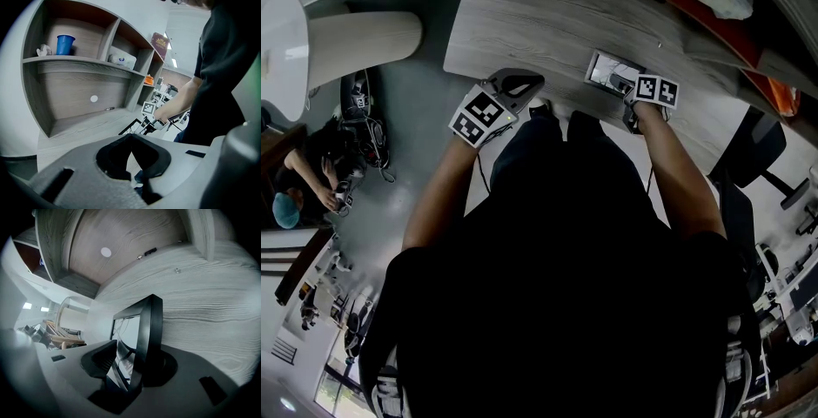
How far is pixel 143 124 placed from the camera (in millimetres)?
321

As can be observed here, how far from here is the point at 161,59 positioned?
46.7 centimetres

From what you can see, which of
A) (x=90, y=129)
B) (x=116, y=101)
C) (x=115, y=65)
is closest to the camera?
(x=115, y=65)

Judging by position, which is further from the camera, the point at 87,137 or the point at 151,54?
the point at 151,54

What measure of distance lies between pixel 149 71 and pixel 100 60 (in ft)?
1.933

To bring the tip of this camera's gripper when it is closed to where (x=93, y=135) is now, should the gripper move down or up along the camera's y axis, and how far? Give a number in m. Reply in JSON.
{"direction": "down", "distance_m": 0.117}

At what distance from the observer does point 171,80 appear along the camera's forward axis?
3.689 meters

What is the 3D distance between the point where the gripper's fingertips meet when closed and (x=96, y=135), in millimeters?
285

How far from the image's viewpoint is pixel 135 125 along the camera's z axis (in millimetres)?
364

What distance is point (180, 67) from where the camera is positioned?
300.9cm

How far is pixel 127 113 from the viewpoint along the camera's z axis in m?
0.548

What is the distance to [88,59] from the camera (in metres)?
0.164

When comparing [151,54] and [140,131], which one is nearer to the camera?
[140,131]

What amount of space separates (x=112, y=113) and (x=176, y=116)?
752mm

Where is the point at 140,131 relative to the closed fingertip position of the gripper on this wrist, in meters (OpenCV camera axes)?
(0.054, 0.100, 0.216)

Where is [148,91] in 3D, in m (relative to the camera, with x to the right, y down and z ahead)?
(0.219, -0.139, 0.695)

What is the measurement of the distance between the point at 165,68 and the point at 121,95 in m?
5.036

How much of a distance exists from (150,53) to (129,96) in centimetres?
39.6

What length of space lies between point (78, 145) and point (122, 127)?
0.894 ft

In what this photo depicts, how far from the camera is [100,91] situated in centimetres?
39.9

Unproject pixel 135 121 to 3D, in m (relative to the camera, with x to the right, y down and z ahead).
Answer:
(0.035, 0.106, 0.372)

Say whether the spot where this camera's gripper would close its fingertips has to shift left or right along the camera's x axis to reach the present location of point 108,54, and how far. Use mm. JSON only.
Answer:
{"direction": "left", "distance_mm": 94}

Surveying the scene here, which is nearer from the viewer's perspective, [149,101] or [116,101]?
[116,101]

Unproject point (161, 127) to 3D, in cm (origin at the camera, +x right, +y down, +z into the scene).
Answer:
(16.1, 12.4, 28.5)

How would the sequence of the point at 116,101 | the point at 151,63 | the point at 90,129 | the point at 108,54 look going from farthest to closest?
the point at 151,63 → the point at 116,101 → the point at 90,129 → the point at 108,54

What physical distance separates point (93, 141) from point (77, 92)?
0.284 m

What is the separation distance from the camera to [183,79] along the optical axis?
320.3cm
